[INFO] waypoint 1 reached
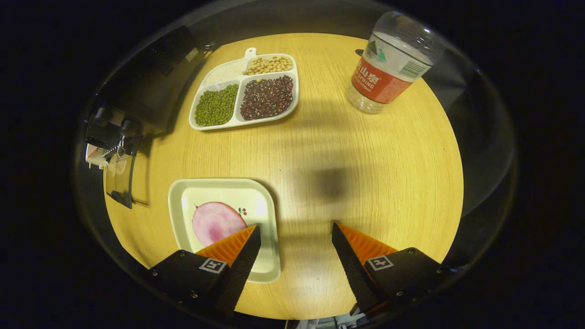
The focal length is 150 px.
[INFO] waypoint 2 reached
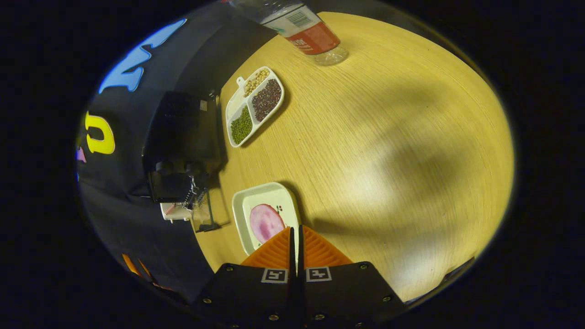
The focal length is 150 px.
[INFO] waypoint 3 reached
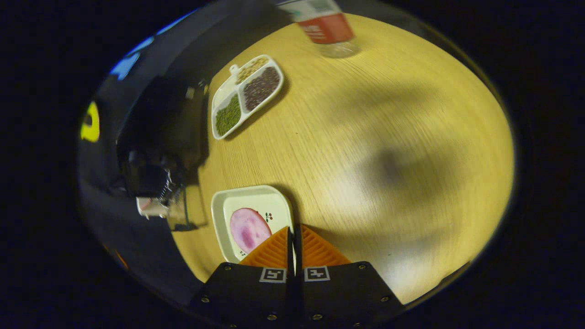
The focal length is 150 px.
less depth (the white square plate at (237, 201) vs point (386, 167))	Point (386, 167)
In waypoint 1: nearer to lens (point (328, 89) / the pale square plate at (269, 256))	The pale square plate at (269, 256)
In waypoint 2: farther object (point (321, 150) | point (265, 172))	Point (265, 172)
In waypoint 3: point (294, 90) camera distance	6.2 inches
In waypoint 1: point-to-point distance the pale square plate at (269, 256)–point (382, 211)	5.3 inches
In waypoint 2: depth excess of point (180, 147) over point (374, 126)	3.7 inches
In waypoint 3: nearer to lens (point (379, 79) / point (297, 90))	Point (379, 79)
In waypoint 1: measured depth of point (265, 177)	5.7 inches
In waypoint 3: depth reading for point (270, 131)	6.8 inches
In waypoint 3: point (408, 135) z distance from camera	3.7 inches
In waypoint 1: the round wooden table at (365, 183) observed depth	5.4 inches
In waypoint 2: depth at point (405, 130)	3.8 inches
